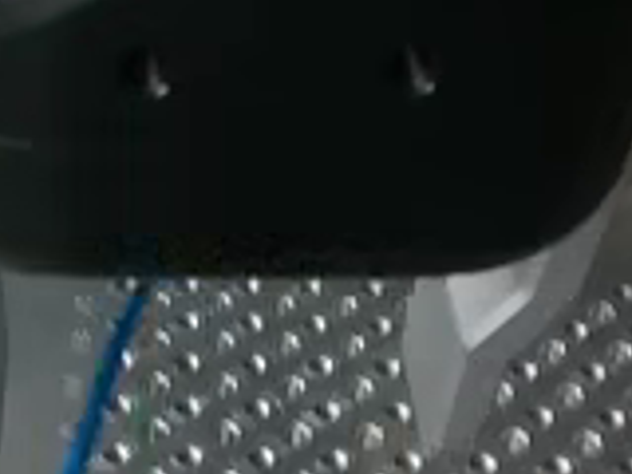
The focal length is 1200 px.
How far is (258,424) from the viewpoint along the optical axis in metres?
0.34

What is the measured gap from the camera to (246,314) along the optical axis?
37.8 cm

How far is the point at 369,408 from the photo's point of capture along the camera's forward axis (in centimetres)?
34.7

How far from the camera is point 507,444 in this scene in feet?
1.14

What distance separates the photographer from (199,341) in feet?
1.19

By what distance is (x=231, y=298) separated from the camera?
384 mm

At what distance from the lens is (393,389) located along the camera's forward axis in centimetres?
35.6

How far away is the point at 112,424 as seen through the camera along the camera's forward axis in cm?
33.0

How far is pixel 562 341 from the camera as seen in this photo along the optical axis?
383 millimetres
